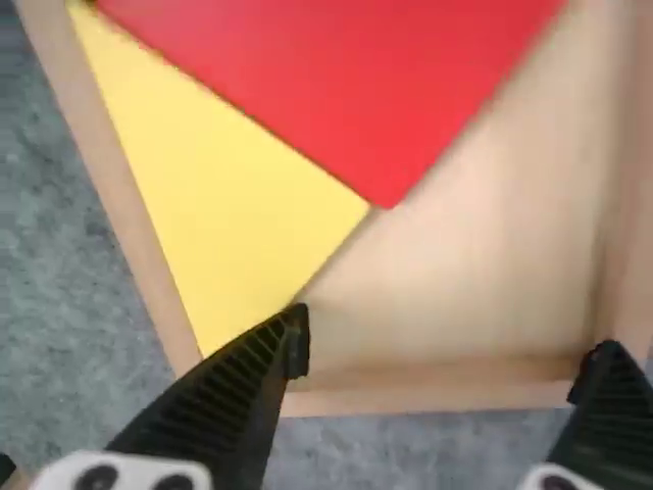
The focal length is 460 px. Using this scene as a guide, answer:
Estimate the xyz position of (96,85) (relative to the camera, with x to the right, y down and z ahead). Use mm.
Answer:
(-46, -32, 95)

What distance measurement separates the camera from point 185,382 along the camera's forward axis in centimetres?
9.3

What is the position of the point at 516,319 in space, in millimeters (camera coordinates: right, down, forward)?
(54, 22, 128)

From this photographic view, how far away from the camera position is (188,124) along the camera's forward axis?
9.8 centimetres

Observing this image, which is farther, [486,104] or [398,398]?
[398,398]

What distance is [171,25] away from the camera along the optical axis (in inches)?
3.44

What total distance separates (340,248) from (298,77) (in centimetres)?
4.5

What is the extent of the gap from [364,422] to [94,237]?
0.100 metres

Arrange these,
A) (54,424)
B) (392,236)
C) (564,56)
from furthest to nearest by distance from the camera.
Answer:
(54,424), (392,236), (564,56)

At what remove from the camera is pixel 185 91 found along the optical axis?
94 millimetres

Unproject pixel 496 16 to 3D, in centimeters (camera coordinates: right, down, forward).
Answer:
(3.2, -4.1, 8.6)

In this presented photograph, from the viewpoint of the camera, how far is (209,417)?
0.283ft

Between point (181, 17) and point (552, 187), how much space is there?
0.089 meters

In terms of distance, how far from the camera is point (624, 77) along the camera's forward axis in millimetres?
97

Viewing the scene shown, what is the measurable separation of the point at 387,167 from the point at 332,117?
16 millimetres

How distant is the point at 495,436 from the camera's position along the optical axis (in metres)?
0.155

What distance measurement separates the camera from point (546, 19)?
0.087 meters

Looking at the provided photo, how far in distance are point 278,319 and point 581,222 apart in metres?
0.078

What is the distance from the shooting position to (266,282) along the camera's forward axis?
4.58 inches

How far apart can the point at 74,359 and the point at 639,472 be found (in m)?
0.144

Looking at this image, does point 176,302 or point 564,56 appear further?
point 176,302

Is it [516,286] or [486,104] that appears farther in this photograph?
[516,286]

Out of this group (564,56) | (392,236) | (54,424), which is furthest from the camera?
(54,424)
